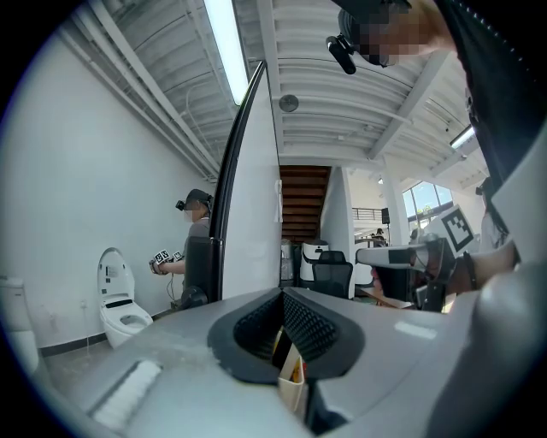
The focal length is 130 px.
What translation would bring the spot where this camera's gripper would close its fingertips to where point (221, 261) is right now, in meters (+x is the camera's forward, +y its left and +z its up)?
(0.019, 0.066, 0.010)

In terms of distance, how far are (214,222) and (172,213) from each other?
7.215 feet

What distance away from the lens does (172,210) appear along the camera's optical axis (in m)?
1.702

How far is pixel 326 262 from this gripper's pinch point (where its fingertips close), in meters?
1.738

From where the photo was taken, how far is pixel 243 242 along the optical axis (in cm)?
23.7

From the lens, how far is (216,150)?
2.163 m

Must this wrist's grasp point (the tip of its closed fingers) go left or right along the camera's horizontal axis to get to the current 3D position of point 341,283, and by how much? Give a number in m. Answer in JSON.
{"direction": "right", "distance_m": 0.842}

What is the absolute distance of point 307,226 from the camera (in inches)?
137.87

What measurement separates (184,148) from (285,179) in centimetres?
191.4

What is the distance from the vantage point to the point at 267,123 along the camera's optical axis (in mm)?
412

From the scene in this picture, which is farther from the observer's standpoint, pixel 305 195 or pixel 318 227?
pixel 318 227

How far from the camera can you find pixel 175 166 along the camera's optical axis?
1685mm

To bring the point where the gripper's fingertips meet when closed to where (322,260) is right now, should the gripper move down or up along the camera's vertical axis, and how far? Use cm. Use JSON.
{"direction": "down", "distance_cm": 48.4}

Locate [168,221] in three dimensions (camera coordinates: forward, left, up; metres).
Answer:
(1.640, 1.626, -0.015)

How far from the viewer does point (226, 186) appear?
0.163m

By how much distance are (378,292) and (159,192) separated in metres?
2.923

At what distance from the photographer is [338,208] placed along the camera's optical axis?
2.357m

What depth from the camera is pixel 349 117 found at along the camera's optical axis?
56.31 inches

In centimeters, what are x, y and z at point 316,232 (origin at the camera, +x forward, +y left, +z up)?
(359.5, -117.1, -32.3)

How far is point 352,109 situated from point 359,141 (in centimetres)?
67.3

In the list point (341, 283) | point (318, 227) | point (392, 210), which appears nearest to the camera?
point (341, 283)

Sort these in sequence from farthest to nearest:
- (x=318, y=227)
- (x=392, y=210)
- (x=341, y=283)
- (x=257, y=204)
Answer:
(x=318, y=227), (x=392, y=210), (x=341, y=283), (x=257, y=204)

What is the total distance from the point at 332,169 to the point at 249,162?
2.644 metres

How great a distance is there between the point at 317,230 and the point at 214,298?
367.9cm

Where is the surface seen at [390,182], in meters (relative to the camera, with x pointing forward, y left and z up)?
(1.841, -2.073, 0.697)

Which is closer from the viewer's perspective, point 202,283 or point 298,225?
point 202,283
